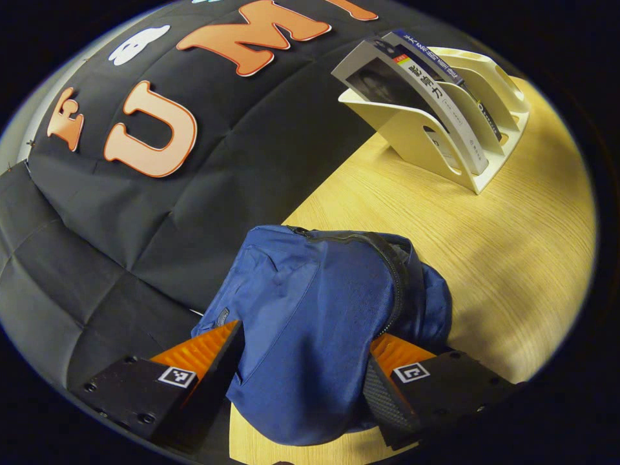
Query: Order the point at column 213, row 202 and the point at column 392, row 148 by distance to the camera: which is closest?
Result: It's the point at column 392, row 148.
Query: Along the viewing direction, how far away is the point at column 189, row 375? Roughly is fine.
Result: 56 millimetres, roughly.
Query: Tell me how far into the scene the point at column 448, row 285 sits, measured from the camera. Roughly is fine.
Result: Close to 173 millimetres.
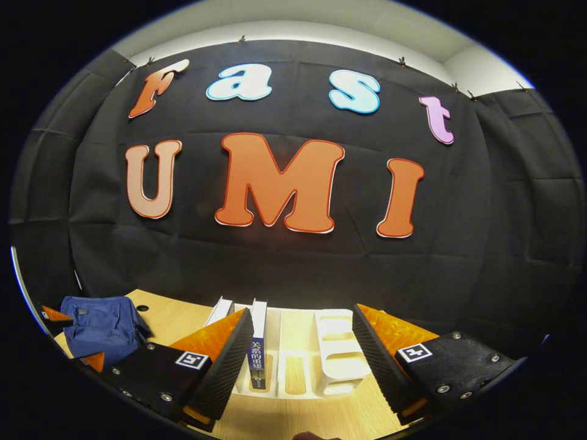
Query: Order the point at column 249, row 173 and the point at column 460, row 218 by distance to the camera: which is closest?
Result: It's the point at column 249, row 173.
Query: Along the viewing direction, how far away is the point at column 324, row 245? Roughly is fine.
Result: 648 millimetres, roughly.
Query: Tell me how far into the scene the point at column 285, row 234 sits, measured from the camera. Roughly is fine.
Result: Close to 633 millimetres.
